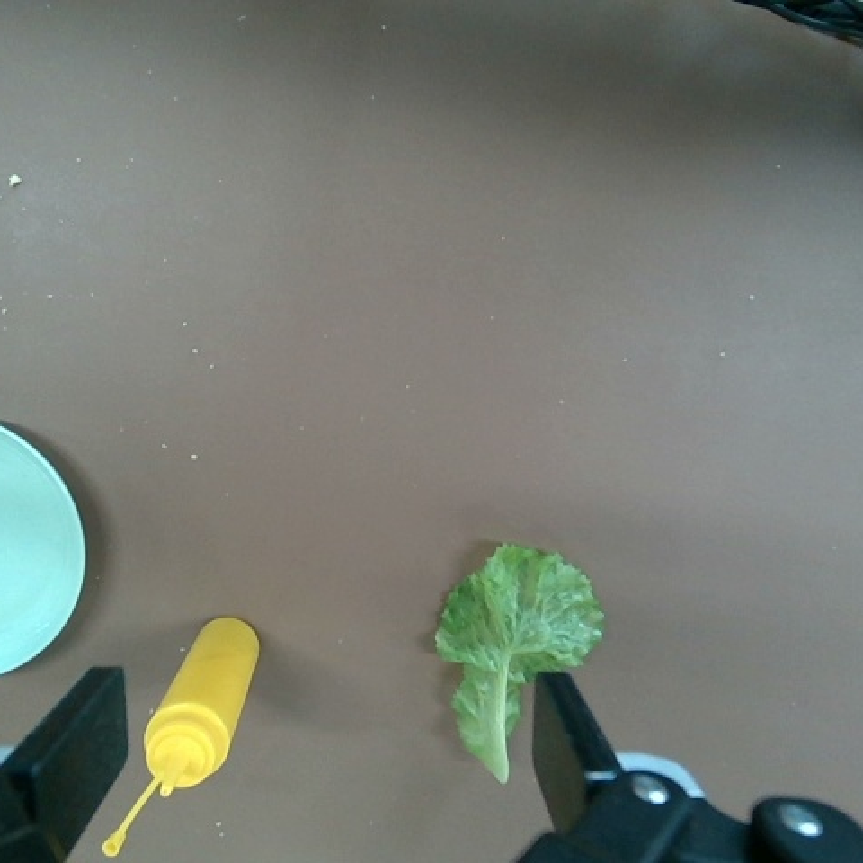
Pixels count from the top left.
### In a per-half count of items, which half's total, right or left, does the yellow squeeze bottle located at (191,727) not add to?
right

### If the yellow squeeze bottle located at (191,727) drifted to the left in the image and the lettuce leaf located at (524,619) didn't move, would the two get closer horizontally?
no

